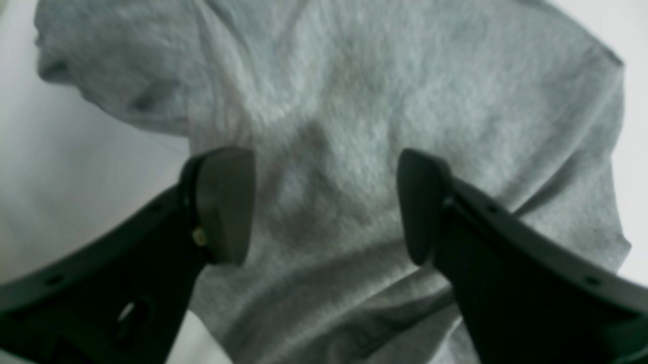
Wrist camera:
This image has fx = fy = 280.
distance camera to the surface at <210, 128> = 17.2 centimetres
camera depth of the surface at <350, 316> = 17.0 centimetres
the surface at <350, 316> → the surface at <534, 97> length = 18.1 centimetres
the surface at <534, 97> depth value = 17.7 centimetres
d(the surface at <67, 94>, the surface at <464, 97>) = 28.4 centimetres
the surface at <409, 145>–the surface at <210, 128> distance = 12.3 centimetres
